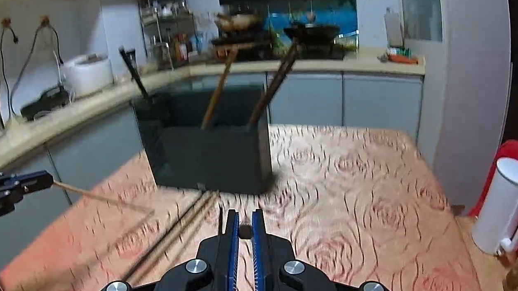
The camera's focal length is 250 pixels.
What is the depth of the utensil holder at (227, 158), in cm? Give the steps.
Real size ≈ 16.1 cm
Edge pixels: (198, 90), (207, 189)
Size in the image = sqrt((207 - 198)^2 + (189 - 90)^2) = 99 px
Distance from the camera = focal length * real size / size in the image = 250 * 16.1 / 99 = 40.7 cm
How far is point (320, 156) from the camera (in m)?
0.483
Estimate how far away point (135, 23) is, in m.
1.341
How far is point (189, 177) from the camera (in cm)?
41.7
